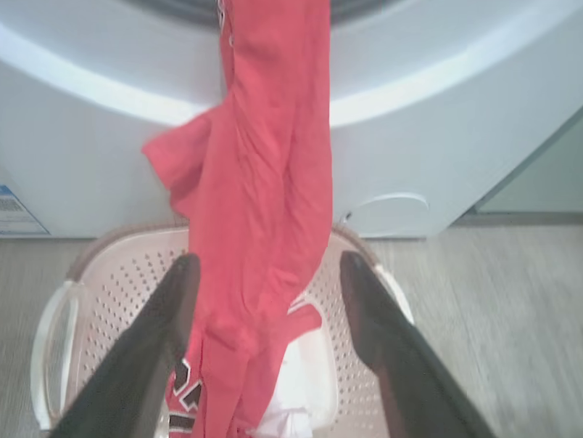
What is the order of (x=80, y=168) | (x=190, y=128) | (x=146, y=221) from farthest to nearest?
1. (x=146, y=221)
2. (x=80, y=168)
3. (x=190, y=128)

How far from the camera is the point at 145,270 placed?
39.8 centimetres

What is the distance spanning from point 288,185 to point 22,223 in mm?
352

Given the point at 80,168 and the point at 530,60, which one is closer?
the point at 530,60

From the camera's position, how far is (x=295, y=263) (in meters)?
0.359

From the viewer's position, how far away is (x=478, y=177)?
418mm

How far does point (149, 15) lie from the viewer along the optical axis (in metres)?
0.248

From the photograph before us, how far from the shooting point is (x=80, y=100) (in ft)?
0.906

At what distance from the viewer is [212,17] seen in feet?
0.832

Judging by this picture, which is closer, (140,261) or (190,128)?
(190,128)

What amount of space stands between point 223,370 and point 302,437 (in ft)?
0.388

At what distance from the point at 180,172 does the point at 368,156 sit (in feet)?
0.604

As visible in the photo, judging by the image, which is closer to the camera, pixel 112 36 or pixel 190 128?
pixel 112 36

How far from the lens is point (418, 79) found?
0.302 metres

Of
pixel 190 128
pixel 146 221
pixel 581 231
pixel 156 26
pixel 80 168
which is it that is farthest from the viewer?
pixel 581 231

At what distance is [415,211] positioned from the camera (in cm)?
47.6

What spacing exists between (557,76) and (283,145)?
23.3 cm

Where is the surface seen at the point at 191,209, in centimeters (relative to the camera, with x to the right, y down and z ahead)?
(-9.2, -0.9, 32.7)

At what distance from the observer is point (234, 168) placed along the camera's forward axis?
11.30 inches

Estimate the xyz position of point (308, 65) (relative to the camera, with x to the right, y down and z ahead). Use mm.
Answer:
(12, -108, 258)

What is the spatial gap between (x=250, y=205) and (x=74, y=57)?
172mm

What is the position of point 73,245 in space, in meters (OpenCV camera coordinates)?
(-0.309, 0.038, 0.491)

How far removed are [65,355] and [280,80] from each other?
0.941ft
